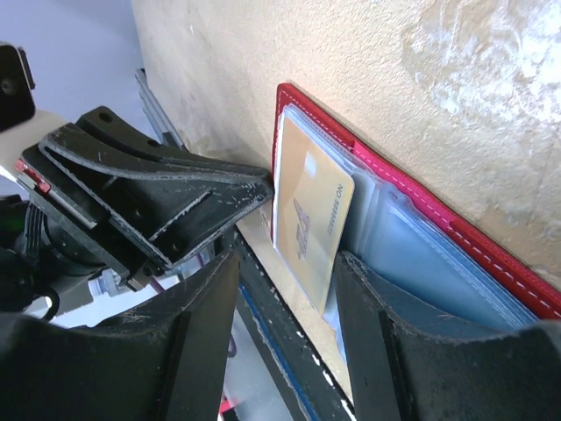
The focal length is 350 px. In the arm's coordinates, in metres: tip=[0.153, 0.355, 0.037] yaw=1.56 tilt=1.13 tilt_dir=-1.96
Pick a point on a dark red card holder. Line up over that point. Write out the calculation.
Dark red card holder: pixel (538, 296)
Going straight down, the gripper lands at: (315, 247)
Offset right in the picture ~ 0.082 m
Offset up in the picture ~ 0.036 m (measured in the arm's xy plane; from this camera angle, the point appears below the landing spot)
Picture right, in the arm's axes = (cos(yaw), sin(yaw)) = (cos(1.56), sin(1.56)) = (0.011, 1.000)
Picture up, in the arm's axes = (-sin(yaw), cos(yaw)) = (-1.000, 0.011)
Move = offset right * picture right + offset up * picture up = 0.082 * (0.011, 1.000) + 0.036 * (-1.000, 0.011) = (-0.035, 0.082) m
Target = tip + move = (0.153, 0.355) + (-0.035, 0.082) = (0.118, 0.437) m
Length of the move = sqrt((-0.035)**2 + 0.082**2) = 0.089 m
Already lined up (within 0.02 m)? 0.089 >= 0.02, so no
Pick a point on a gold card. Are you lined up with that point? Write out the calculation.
Gold card: pixel (314, 188)
Going straight down, the gripper lands at: (315, 247)
Offset right in the picture ~ -0.002 m
Offset up in the picture ~ 0.029 m
Picture right, in the arm's axes = (cos(yaw), sin(yaw)) = (cos(1.56), sin(1.56)) = (0.011, 1.000)
Picture up, in the arm's axes = (-sin(yaw), cos(yaw)) = (-1.000, 0.011)
Move = offset right * picture right + offset up * picture up = -0.002 * (0.011, 1.000) + 0.029 * (-1.000, 0.011) = (-0.029, -0.002) m
Target = tip + move = (0.153, 0.355) + (-0.029, -0.002) = (0.124, 0.353) m
Length of the move = sqrt((-0.029)**2 + (-0.002)**2) = 0.029 m
Lined up (within 0.02 m)? 0.029 >= 0.02, so no
